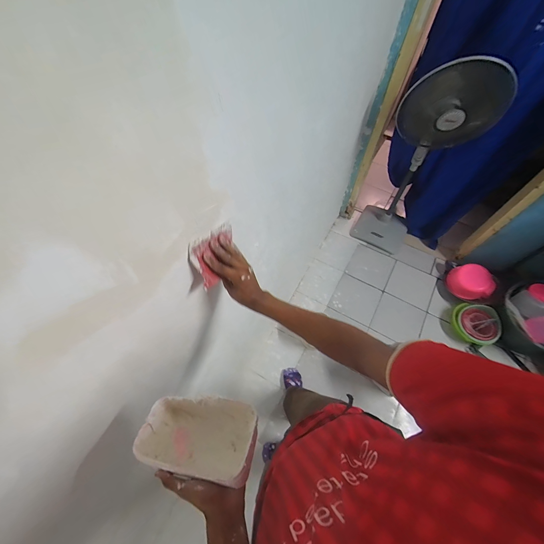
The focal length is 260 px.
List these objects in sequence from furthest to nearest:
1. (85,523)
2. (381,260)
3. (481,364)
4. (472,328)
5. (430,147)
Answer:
(381,260) → (472,328) → (430,147) → (85,523) → (481,364)

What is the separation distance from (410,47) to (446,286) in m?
1.43

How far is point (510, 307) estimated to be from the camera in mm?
1506

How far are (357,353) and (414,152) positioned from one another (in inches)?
59.53

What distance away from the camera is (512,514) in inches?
6.47

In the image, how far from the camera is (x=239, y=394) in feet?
4.66

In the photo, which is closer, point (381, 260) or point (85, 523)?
point (85, 523)

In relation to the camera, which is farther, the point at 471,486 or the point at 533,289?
the point at 533,289

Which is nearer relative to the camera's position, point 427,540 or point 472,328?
point 427,540

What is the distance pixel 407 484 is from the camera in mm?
229

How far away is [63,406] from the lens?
0.40 m

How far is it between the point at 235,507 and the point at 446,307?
6.123 feet

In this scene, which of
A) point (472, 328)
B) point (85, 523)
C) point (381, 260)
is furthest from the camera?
point (381, 260)

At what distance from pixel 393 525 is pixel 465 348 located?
182.4 centimetres

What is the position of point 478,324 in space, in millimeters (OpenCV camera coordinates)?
(1257, 321, 1601)

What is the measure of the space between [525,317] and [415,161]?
1085 millimetres

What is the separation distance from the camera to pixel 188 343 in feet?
2.10

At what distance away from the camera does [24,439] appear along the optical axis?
349 mm

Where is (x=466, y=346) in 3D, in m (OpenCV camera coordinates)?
(1.210, 0.466, 1.639)

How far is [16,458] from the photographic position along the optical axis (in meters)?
0.35

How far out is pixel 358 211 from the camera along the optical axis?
6.664ft

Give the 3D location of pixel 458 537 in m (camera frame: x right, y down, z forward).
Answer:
(0.122, 0.174, 0.172)

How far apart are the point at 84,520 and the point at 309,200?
2108 millimetres
